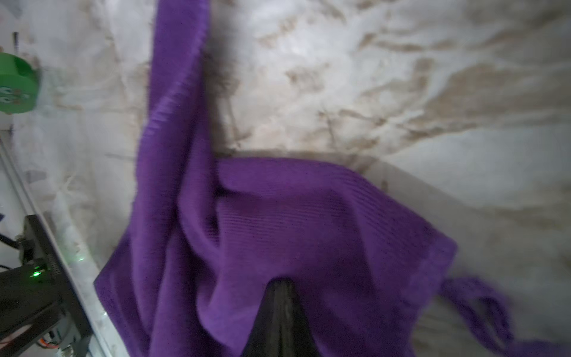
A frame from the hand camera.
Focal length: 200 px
Q: distance from camera to the spot at <462, 187>, in cm? Number only.
A: 6.8
Q: Is the camera more than 6.2 cm away from the spot at <317, 102>? Answer yes or no.
A: yes
Q: How far from the camera would you say the spot at <62, 152> is, in cm? Number only.
A: 23.4
